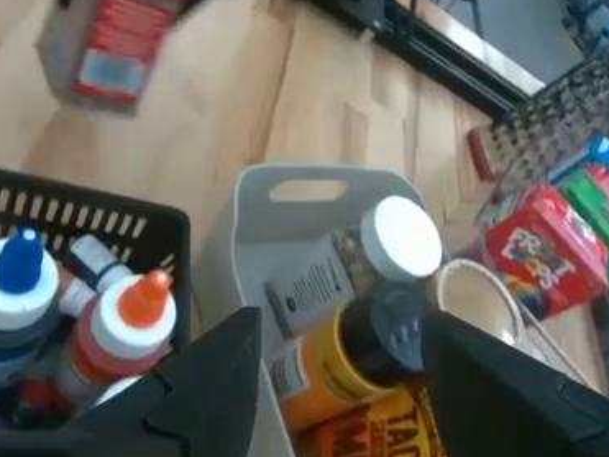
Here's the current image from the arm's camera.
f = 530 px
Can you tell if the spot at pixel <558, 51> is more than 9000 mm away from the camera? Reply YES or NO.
NO
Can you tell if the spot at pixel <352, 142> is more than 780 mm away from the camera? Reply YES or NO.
NO
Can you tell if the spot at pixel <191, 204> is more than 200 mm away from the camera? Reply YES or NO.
YES
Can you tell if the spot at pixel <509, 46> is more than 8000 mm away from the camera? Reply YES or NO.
NO
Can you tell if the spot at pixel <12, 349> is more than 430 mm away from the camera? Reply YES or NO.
NO
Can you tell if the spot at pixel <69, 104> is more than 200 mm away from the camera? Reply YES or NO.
YES
